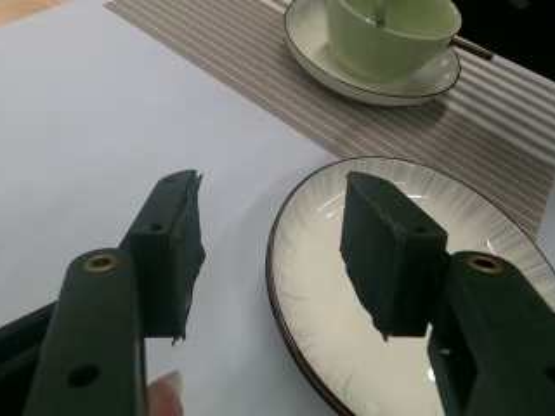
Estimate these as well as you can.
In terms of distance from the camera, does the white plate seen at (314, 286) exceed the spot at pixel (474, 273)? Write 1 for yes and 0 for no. 1
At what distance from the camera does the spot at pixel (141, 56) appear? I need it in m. roughly 0.335 meters
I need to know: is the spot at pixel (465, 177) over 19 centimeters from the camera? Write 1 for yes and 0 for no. 1
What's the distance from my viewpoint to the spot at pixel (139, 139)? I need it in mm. roughly 279 millimeters
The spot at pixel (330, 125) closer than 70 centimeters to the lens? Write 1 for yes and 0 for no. 1
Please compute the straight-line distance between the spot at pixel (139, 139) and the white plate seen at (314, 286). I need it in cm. roughly 17.0 centimeters
